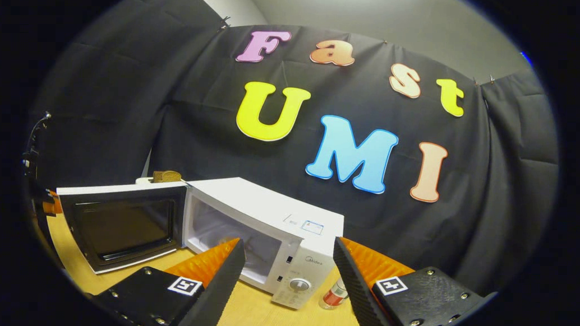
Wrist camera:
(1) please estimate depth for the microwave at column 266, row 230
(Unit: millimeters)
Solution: Approximately 329 millimeters.
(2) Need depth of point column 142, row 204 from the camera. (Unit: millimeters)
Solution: Approximately 306 millimeters.
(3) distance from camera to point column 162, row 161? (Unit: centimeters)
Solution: Approximately 89.3 centimeters.
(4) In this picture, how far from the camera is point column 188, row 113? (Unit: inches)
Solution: Approximately 36.1 inches.
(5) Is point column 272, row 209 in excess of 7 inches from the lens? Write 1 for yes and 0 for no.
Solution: 1
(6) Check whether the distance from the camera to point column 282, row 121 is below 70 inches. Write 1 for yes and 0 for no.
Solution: 1
